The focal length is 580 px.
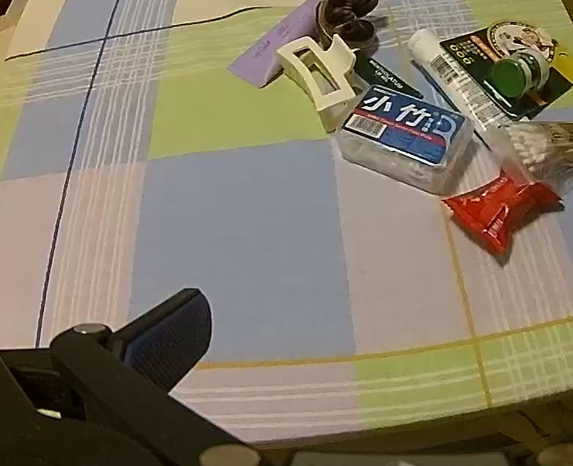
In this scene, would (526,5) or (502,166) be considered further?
(526,5)

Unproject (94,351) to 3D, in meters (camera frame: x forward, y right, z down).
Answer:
(0.095, -0.034, 0.021)

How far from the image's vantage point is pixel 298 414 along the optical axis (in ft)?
1.072

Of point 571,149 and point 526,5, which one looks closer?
point 571,149

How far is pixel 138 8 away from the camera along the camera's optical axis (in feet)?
1.876

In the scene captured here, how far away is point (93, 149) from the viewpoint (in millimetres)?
471

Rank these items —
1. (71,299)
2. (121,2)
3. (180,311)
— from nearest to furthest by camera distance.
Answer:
(180,311), (71,299), (121,2)

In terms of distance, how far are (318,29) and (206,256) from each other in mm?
227

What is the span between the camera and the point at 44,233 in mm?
431

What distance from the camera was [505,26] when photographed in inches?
17.80

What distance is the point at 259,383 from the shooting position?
34.2 cm

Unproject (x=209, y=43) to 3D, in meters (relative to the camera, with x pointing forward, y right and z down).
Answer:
(0.519, -0.077, -0.174)

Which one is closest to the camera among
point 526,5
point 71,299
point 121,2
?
point 71,299

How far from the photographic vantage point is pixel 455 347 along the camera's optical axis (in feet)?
1.083

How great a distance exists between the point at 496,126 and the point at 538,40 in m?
0.122

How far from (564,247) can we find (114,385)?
0.335 m

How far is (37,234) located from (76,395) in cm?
37.6

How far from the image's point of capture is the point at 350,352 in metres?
0.341

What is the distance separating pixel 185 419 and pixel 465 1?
519 mm

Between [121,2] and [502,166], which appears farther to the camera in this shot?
[121,2]

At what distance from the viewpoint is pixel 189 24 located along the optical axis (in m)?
0.541

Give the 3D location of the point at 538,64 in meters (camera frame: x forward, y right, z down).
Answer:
(0.388, 0.187, -0.125)

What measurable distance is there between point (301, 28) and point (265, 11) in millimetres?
70
